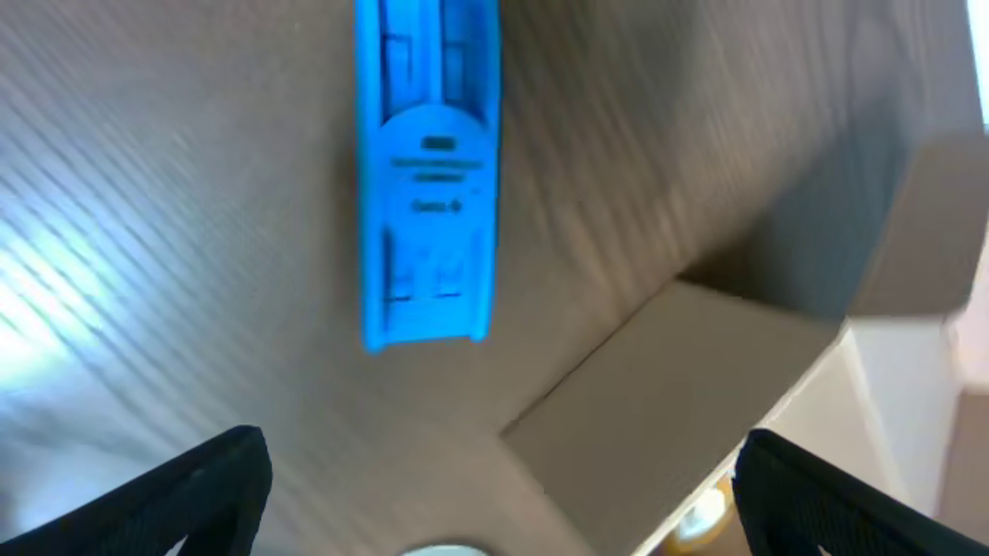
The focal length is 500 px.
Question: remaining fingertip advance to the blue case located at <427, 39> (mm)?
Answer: 132

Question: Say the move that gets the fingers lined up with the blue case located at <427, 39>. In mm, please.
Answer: left by 26 / up by 70

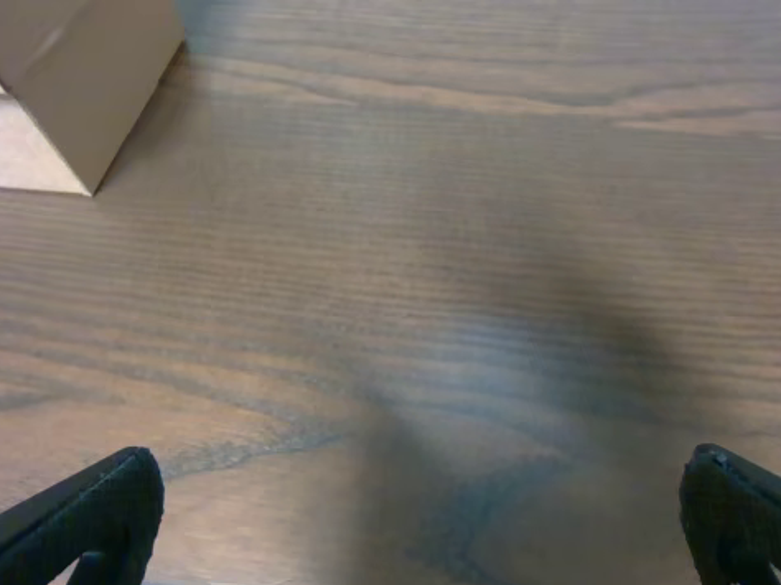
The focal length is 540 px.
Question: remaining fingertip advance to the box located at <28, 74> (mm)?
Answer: 157

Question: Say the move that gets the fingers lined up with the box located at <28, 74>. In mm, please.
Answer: left by 157 / up by 63

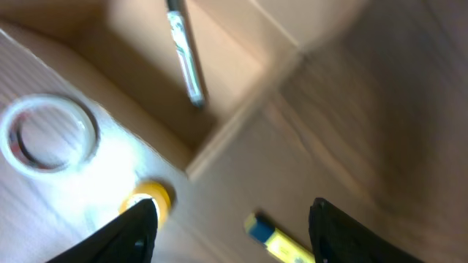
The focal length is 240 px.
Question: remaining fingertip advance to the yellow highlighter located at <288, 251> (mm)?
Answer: 134

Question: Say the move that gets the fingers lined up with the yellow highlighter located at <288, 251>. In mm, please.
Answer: right by 70 / down by 188

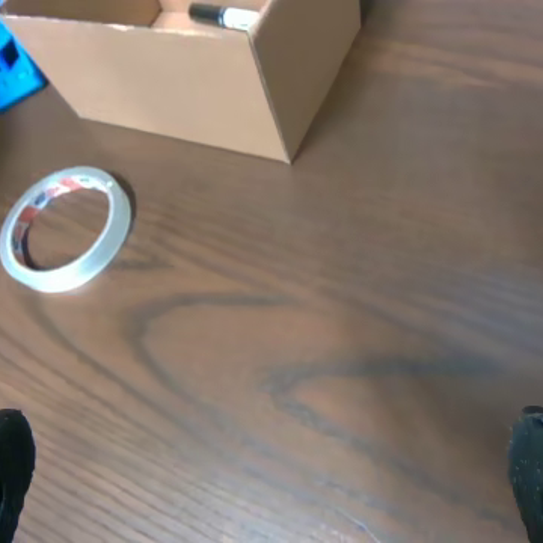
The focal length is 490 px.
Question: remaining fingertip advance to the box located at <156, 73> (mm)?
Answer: 247

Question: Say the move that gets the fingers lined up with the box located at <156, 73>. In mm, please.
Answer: left by 69 / up by 57

